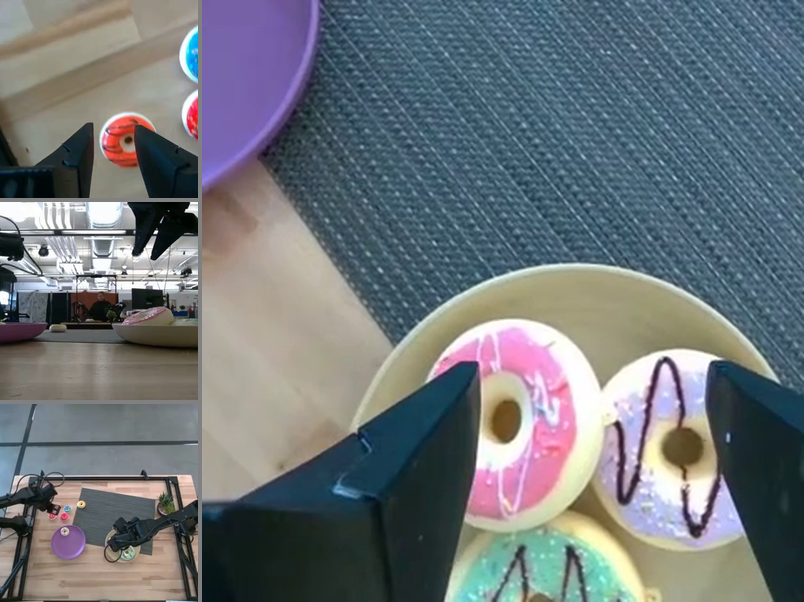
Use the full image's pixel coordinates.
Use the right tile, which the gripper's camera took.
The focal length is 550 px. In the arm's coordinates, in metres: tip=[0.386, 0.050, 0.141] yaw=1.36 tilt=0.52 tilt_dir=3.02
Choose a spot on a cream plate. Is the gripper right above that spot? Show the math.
Cream plate: at (574, 293)
Where the gripper would land: (596, 392)
Offset right in the image ≈ -0.008 m
Offset up in the image ≈ 0.044 m
Image right, in the arm's axes = (cos(yaw), sin(yaw)) = (cos(1.36), sin(1.36)) = (0.209, 0.978)
Image up, in the arm's axes = (-sin(yaw), cos(yaw)) = (-0.978, 0.209)
Move = offset right × image right + offset up × image up = -0.008 × (0.209, 0.978) + 0.044 × (-0.978, 0.209) = (-0.045, 0.001) m
New position = tip + move = (0.386, 0.050) + (-0.045, 0.001) = (0.341, 0.051) m
Distance to move = √((-0.045)² + 0.001²) = 0.045 m
Lined up (within 0.02 m)? 0.045 ≥ 0.02, so no
